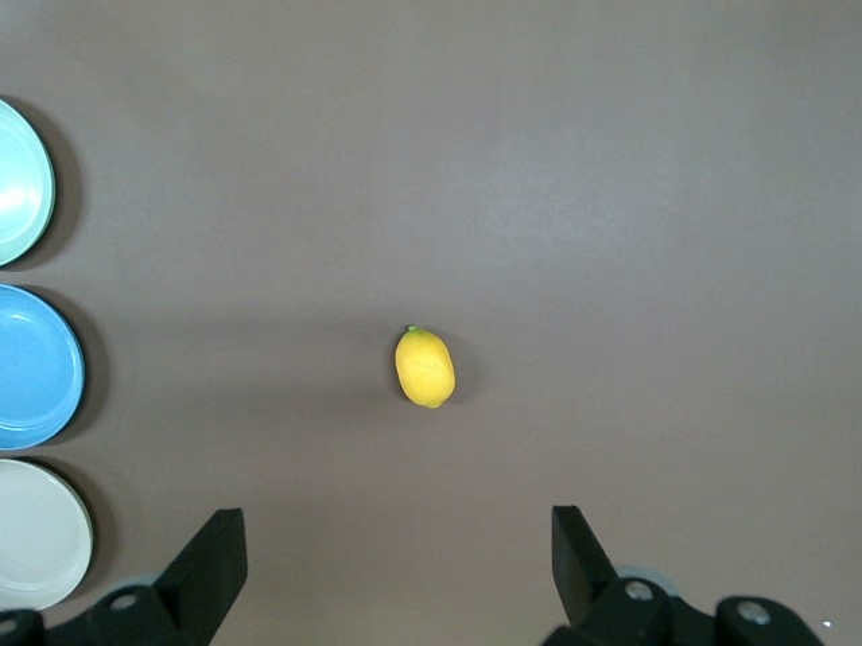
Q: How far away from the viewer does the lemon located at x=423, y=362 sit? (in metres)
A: 0.550 m
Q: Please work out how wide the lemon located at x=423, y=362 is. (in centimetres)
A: 5.9 cm
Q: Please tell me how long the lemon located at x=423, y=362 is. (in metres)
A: 0.091 m
